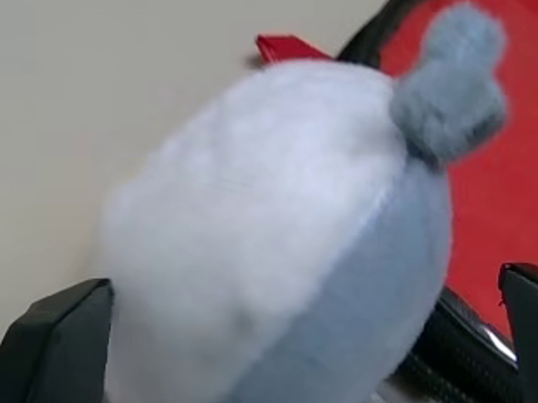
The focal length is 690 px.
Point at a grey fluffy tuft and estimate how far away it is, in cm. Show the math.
Position in the image: (448, 108)
Opposite edges: (419, 154), (497, 24)
Apparent span = √((497 − 419)² + (154 − 24)²) = 152 px
True span ≈ 2.5 cm
Distance = focal length × true span ÷ apparent span = 690 × 2.5 ÷ 152 = 11.3 cm
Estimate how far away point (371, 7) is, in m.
0.247
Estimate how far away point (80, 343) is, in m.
0.106
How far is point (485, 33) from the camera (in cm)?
11.1
